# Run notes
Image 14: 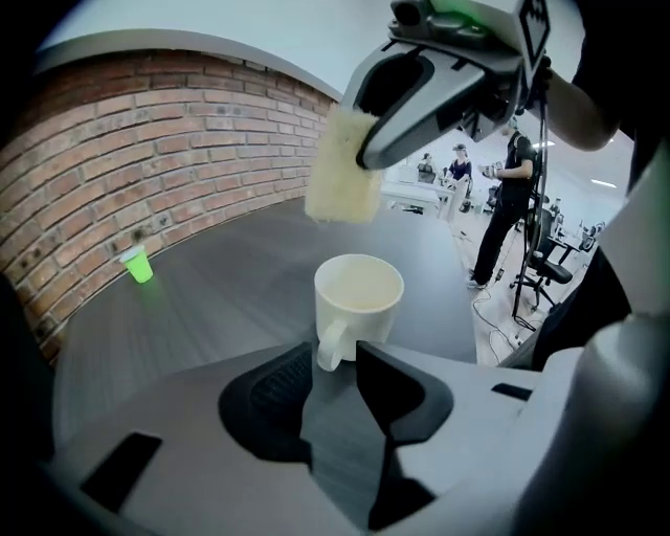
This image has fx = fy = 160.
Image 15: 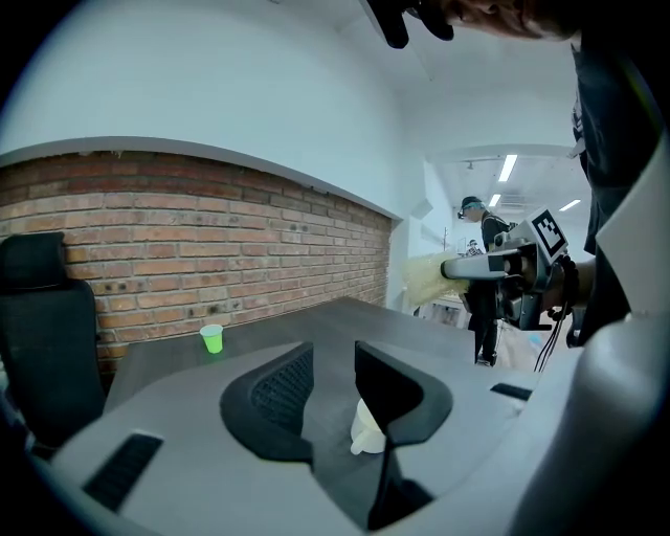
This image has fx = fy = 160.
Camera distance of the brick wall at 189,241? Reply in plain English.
About 47.7 cm from the camera.
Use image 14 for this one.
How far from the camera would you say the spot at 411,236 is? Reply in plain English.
About 47.4 cm.
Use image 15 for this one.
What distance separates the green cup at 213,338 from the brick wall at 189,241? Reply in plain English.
My estimate is 37.1 cm.
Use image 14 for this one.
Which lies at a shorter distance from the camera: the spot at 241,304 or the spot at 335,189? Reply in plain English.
The spot at 335,189, I think.
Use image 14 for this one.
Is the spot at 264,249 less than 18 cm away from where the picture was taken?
no
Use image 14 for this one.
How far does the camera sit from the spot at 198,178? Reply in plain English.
43.2 cm.
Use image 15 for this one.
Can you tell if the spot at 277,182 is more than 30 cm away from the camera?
yes
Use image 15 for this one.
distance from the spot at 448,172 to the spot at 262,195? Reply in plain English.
The distance is about 403.7 cm.
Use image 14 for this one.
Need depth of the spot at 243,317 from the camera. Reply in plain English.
About 21.8 cm.
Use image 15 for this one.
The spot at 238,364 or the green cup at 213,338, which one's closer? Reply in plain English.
Closer: the spot at 238,364
